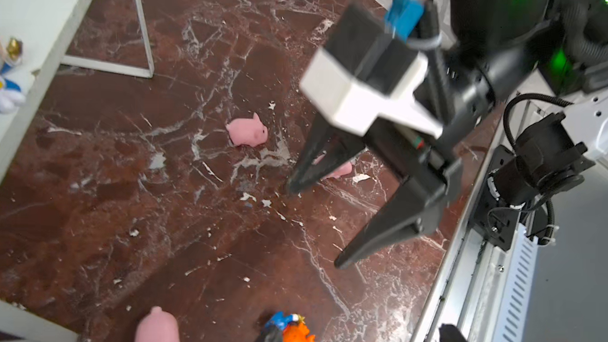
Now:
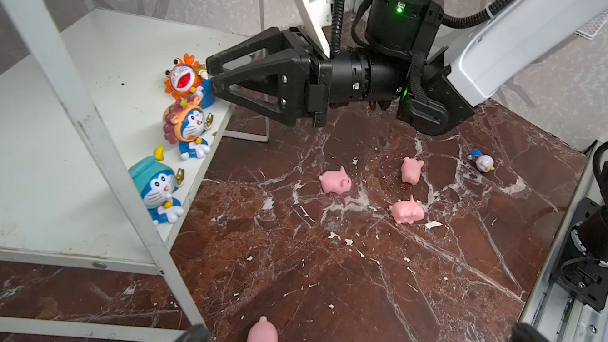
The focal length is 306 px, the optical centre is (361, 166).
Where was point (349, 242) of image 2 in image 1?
[267, 203]
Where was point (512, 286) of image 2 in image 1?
[435, 235]
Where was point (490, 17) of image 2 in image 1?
moved
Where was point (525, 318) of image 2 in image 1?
[445, 265]
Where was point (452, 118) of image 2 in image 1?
moved
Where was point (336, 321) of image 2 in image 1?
[252, 296]
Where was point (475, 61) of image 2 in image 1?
moved
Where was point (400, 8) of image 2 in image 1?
moved
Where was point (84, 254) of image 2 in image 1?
out of view
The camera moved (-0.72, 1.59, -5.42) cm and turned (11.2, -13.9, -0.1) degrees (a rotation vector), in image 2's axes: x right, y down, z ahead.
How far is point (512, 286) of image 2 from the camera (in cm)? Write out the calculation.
In image 1: (435, 235)
Lens distortion: small, but non-square pixels can throw off triangulation
Estimated depth ≈ 42.2 cm
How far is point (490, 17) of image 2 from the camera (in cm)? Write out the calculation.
In image 1: it moved, so can't triangulate
Estimated depth ≈ 29.0 cm
